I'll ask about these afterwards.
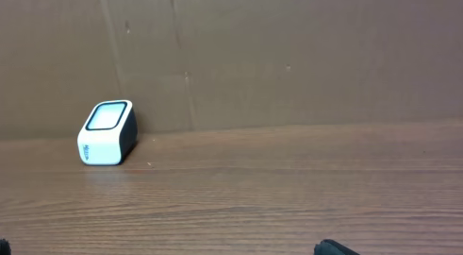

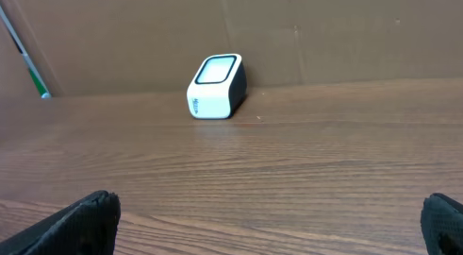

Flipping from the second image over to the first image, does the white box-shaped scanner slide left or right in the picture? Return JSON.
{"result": "left"}
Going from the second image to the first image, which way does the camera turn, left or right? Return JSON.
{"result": "right"}
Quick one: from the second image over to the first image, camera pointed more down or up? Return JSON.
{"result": "up"}
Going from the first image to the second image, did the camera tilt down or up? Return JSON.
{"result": "down"}
